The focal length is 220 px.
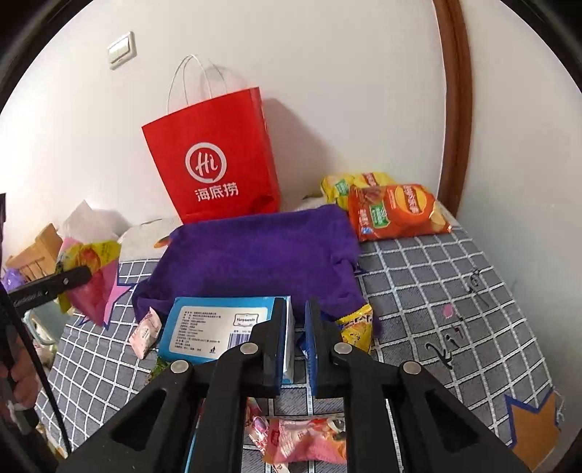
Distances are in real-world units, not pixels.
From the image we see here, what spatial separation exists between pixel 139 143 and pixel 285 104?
15.01 inches

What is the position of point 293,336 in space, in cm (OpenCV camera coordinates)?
(-0.3, 10.6, 25.3)

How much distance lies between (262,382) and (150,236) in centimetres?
58.2

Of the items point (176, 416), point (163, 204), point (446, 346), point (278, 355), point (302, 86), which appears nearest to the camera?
point (176, 416)

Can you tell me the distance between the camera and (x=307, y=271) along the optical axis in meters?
0.34

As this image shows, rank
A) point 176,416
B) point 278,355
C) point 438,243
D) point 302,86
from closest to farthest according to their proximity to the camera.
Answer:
point 176,416
point 278,355
point 438,243
point 302,86

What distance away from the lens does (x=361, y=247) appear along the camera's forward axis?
36.6 cm

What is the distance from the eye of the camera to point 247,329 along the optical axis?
0.22m

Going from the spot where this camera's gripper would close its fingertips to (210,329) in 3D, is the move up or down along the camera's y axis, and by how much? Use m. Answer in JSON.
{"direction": "down", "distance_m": 0.053}

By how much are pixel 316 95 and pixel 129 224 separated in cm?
66.2

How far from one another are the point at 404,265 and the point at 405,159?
1.078 ft

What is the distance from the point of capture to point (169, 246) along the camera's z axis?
0.39 metres

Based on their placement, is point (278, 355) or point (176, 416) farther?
point (278, 355)

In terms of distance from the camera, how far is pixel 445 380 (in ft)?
0.59

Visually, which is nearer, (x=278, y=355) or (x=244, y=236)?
(x=278, y=355)

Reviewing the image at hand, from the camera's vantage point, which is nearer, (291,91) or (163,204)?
(291,91)

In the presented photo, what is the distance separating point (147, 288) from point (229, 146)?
281 mm

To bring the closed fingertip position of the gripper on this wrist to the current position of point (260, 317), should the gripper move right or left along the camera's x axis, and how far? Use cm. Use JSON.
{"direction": "left", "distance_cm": 3.8}

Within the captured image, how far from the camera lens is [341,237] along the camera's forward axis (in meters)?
0.34

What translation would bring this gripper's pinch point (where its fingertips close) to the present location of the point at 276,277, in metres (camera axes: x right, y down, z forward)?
(-0.030, 0.010, 0.213)

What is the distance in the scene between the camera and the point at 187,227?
1.416 ft

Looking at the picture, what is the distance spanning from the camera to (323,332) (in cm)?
8.8

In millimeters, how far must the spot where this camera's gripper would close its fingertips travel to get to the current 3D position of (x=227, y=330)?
126

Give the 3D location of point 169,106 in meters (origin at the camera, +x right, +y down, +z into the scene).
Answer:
(-0.293, -0.329, 0.383)

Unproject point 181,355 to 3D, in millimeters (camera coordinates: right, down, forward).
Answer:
(-124, 117, 201)

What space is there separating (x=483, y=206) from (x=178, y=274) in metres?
0.70

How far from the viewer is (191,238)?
42.3 cm
